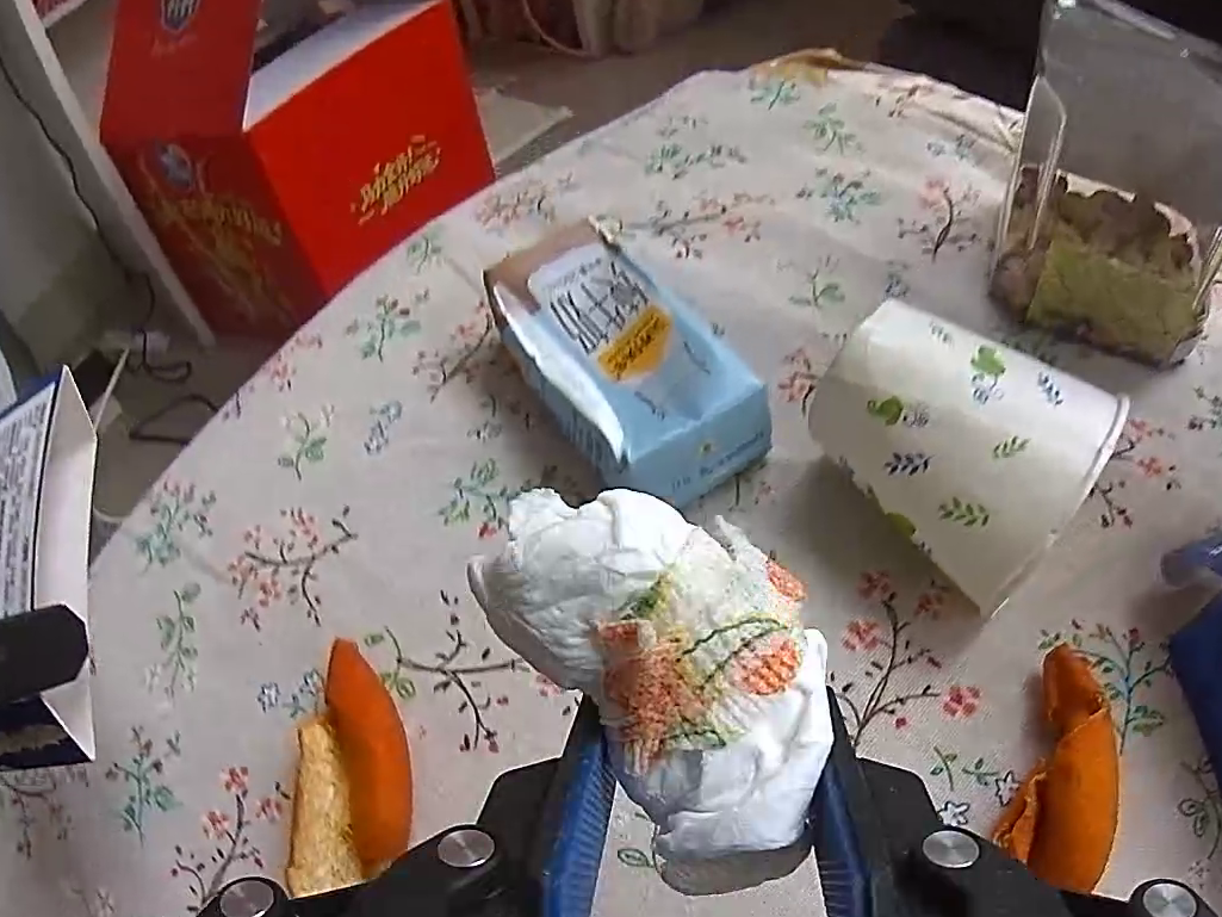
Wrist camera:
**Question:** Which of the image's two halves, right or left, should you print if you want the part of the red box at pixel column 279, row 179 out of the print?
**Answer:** Right.

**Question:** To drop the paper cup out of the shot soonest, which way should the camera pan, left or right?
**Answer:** Left.

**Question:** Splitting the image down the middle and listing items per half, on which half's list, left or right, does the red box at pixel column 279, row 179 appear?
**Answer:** Left.

